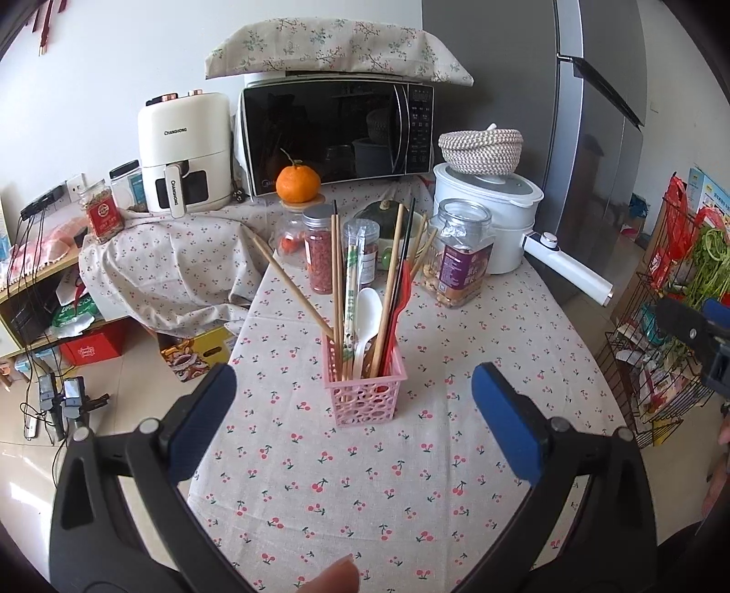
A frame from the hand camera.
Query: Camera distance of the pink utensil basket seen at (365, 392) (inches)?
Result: ~10.2 in
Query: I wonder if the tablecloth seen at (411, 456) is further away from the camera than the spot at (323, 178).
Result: No
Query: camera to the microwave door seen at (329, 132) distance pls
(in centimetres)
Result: ~53.9 cm
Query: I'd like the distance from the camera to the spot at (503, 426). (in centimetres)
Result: ~8.0 cm
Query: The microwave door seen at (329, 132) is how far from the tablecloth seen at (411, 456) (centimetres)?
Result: ~59.8 cm
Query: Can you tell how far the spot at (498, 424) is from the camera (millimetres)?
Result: ~83 mm
